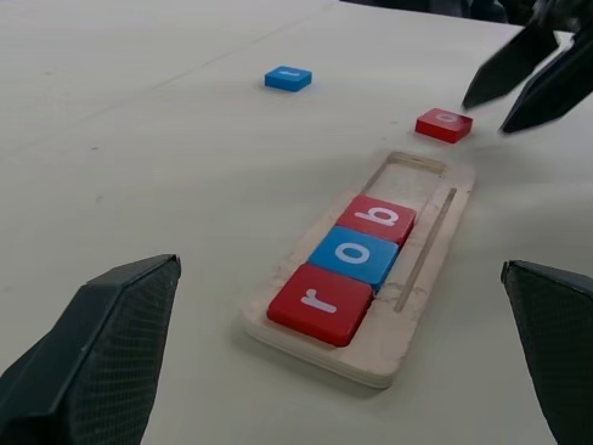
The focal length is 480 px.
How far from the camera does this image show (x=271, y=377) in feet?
0.57

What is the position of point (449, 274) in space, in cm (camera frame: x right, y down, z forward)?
(7.3, 2.5, 22.8)

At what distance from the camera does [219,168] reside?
0.29 metres

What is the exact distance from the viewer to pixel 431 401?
0.541 ft

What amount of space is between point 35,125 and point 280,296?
25.2cm

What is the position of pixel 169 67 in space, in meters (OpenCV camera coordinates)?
(-0.117, -0.143, 0.452)

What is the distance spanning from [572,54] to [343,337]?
209 mm

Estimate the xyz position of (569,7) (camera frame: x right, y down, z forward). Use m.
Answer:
(0.147, -0.116, 0.258)

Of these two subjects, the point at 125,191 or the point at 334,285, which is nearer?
the point at 334,285

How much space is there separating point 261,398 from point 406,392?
0.169 feet

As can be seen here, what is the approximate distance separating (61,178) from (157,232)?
85 mm

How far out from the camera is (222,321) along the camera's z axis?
195 millimetres

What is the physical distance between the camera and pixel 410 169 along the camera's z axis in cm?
29.7

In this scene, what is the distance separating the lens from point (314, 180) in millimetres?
289

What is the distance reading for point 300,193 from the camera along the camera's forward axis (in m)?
0.28

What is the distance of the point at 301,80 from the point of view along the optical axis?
40.9 cm

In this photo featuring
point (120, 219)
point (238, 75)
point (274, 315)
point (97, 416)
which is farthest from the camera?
point (238, 75)

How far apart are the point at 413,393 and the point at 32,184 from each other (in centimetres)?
23.3

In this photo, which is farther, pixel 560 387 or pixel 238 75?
pixel 238 75

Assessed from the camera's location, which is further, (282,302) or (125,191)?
(125,191)

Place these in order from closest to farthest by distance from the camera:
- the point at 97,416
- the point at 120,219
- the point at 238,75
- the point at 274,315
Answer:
1. the point at 97,416
2. the point at 274,315
3. the point at 120,219
4. the point at 238,75

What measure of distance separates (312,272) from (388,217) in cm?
5.8

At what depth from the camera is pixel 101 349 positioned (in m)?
0.07
